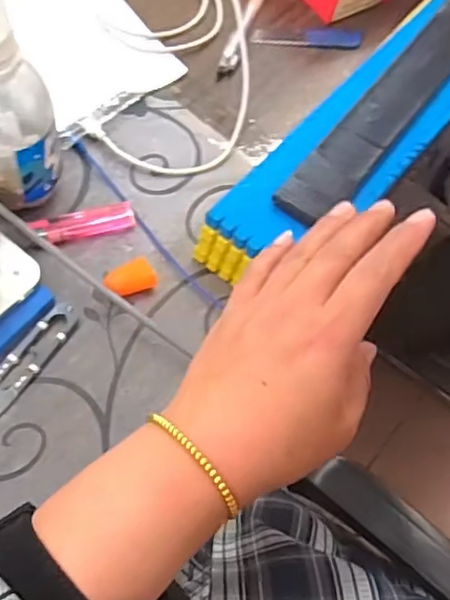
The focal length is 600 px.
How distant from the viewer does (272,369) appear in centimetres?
26.8

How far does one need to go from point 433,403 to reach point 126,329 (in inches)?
34.24

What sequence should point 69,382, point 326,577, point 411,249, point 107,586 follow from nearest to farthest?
1. point 107,586
2. point 411,249
3. point 326,577
4. point 69,382

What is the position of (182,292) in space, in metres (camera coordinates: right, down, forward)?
(-0.031, -0.004, 0.439)

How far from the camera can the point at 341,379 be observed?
0.276 metres

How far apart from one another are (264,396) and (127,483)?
7.0cm

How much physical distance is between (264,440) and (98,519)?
0.253 feet

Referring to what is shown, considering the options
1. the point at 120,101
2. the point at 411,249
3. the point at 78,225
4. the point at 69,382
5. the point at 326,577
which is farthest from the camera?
the point at 120,101

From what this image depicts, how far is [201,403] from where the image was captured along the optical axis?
0.871 feet

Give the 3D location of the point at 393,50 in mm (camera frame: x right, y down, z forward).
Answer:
(132, -195, 514)

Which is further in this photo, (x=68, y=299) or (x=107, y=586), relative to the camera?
(x=68, y=299)

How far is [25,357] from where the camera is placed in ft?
1.297

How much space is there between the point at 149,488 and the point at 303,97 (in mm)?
405

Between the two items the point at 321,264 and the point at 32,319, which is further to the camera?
the point at 32,319

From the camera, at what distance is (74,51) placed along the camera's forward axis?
0.513m

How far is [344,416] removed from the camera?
281 millimetres

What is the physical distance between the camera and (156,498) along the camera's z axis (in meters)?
0.236

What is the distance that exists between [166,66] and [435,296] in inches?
29.60

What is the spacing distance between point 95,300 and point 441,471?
905mm

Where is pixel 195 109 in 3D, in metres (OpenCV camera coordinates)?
(-0.026, -0.156, 0.523)

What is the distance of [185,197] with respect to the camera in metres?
0.478

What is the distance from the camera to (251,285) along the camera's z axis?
31.6 centimetres
